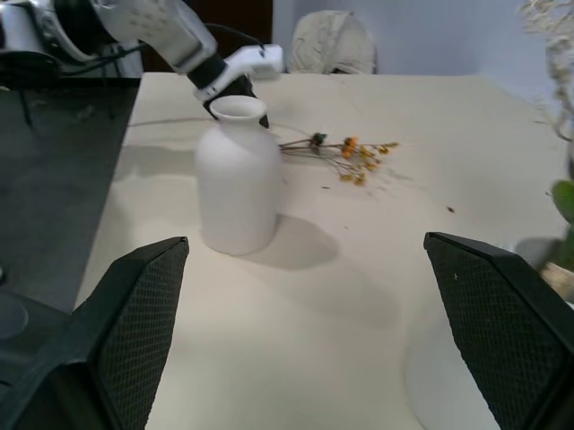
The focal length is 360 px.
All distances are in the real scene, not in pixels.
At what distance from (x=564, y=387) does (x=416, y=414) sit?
21.6 cm

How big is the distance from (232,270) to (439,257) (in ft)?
0.869

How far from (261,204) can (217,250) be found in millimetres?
73

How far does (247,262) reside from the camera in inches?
13.75

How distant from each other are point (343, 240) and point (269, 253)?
82mm

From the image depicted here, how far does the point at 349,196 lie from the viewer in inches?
17.19

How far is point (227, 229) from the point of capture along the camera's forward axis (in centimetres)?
32.4

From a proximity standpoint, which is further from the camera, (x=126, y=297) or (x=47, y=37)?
(x=47, y=37)

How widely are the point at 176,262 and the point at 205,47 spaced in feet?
1.141

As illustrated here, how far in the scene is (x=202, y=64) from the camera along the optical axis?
388 mm

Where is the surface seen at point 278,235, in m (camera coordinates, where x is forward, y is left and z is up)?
(0.375, 0.004, -0.022)

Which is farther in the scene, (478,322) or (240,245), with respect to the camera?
(240,245)

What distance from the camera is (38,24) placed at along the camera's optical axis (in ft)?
1.087

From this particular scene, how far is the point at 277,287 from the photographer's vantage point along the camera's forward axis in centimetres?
33.0

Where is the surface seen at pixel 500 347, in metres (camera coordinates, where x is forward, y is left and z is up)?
(0.070, -0.044, -0.027)

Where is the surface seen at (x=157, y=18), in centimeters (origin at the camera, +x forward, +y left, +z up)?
(34.4, 12.3, 19.4)

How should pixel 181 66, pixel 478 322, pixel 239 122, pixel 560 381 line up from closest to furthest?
pixel 560 381
pixel 478 322
pixel 239 122
pixel 181 66

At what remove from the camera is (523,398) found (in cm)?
6.3

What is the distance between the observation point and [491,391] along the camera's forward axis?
0.072 m

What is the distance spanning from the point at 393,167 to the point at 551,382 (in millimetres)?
455

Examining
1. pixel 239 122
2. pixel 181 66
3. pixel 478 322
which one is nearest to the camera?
pixel 478 322

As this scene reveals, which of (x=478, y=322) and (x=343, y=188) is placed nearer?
(x=478, y=322)

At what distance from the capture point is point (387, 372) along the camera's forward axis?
0.269 meters
